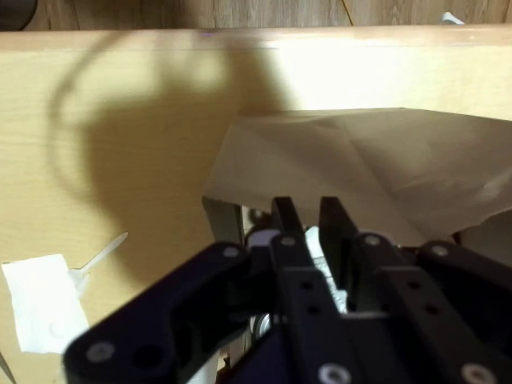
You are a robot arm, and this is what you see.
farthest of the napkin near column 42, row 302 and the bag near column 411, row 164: napkin
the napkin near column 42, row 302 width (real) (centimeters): 11.2
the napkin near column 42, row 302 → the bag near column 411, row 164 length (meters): 0.608
